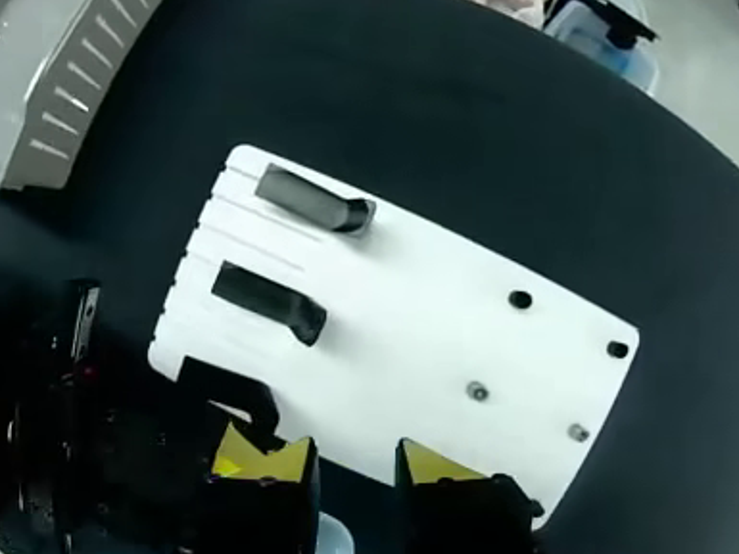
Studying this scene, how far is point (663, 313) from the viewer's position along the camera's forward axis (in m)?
0.238

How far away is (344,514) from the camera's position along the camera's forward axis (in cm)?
24.0

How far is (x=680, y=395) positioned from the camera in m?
0.235

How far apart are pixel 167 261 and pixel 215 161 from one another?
74 millimetres

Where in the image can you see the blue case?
(325,549)

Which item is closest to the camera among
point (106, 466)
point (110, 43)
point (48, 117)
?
point (106, 466)

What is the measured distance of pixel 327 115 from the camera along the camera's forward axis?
0.816ft

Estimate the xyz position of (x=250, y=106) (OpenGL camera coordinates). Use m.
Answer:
(-0.080, 0.117, -0.251)

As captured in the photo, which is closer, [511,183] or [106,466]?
[106,466]

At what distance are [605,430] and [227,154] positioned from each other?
0.323 meters

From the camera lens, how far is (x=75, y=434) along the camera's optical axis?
10.7cm

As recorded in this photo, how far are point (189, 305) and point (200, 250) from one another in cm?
3.6

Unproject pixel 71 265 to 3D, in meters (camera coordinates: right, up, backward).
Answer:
(-0.228, 0.011, -0.251)

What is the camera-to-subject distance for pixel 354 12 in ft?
0.827

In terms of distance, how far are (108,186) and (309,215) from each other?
169 millimetres

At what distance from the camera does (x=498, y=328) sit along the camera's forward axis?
0.766 ft

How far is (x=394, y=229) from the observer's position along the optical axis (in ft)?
0.777

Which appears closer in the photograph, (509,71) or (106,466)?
(106,466)
